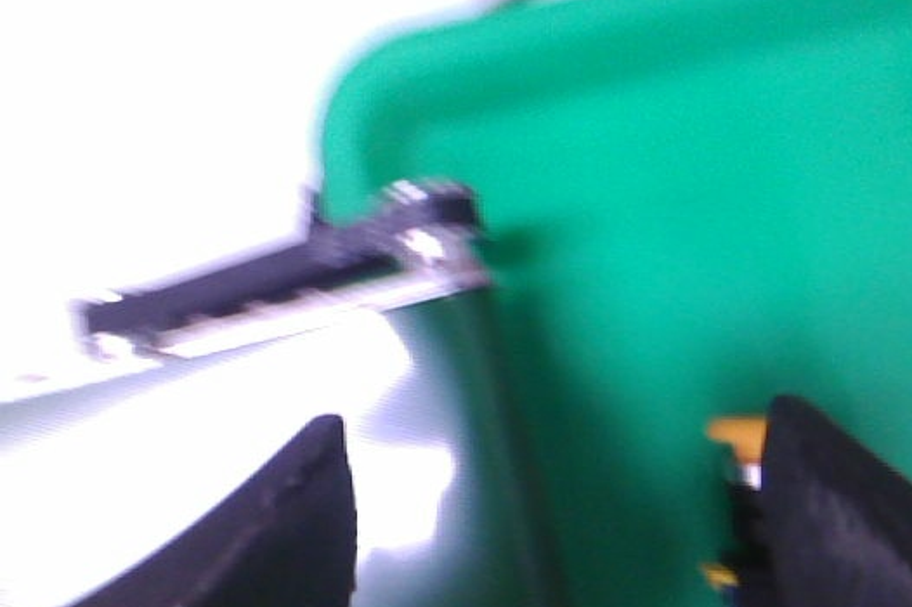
How far in the gripper's pointing direction does the green tray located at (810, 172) lie beyond the fingertips?
approx. 17.7 cm
For alignment with the green tray, is a left correction of the hand required? Return a boolean.
false
